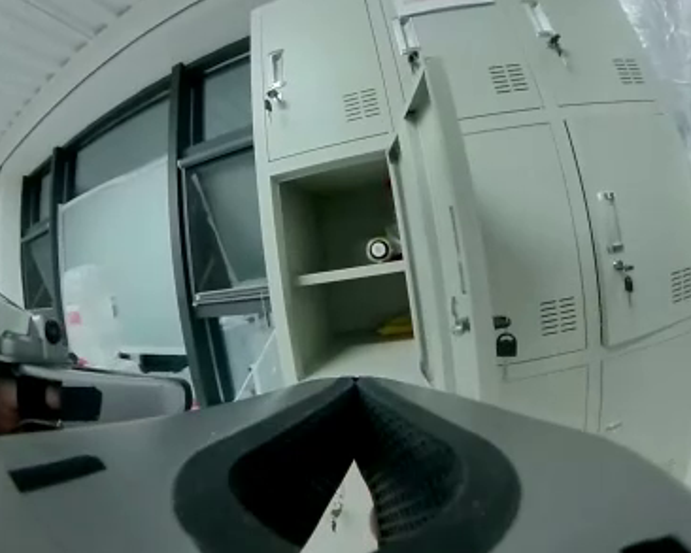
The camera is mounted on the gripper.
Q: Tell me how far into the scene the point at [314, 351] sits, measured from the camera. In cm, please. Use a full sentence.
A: The range from the camera to the point at [314, 351] is 66.6 centimetres.
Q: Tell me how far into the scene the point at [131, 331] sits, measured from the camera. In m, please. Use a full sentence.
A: Relative to the camera, the point at [131, 331] sits at a depth of 1.746 metres.
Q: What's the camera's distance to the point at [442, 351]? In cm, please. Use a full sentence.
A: In this image, the depth of the point at [442, 351] is roughly 35.4 centimetres.
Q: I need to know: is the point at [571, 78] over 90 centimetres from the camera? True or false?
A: false
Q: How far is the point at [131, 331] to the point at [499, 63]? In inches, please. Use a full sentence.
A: The point at [131, 331] and the point at [499, 63] are 93.3 inches apart.
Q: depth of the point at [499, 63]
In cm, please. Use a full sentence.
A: Relative to the camera, the point at [499, 63] sits at a depth of 40.9 centimetres.
